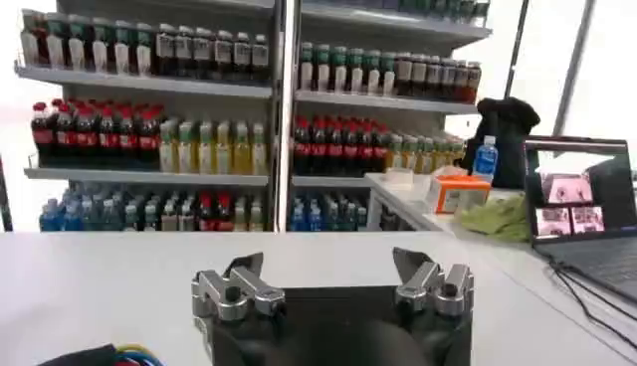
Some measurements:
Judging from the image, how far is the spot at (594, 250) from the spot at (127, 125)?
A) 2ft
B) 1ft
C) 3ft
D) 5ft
D
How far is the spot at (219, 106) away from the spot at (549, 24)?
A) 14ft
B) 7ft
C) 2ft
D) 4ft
B
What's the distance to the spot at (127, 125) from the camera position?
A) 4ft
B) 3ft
A
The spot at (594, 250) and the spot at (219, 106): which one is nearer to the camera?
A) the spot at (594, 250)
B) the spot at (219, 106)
A
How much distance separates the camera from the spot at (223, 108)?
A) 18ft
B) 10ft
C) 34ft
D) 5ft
D
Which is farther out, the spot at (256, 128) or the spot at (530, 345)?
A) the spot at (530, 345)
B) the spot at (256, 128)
B
